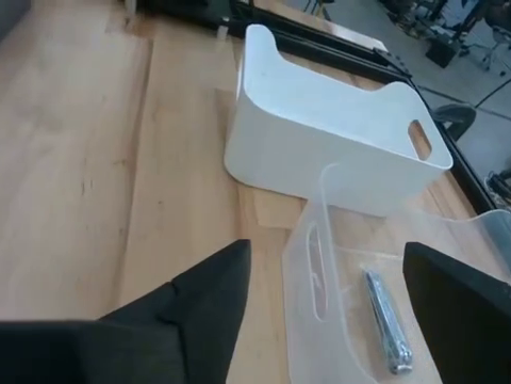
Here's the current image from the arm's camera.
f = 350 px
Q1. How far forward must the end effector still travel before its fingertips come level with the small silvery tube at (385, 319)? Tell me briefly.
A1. 11.1 centimeters along the approach axis.

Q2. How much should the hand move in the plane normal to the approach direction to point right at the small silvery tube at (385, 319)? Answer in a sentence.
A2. In the tool frame, pointing the fingers straight at the small silvery tube at (385, 319) calls for a shift of 5.1 centimeters right and 12.1 centimeters down.

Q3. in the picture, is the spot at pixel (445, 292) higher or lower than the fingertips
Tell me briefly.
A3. The spot at pixel (445, 292) is lower in the picture.

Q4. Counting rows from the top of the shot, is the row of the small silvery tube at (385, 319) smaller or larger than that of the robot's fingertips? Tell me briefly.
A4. The row number is larger for the small silvery tube at (385, 319).

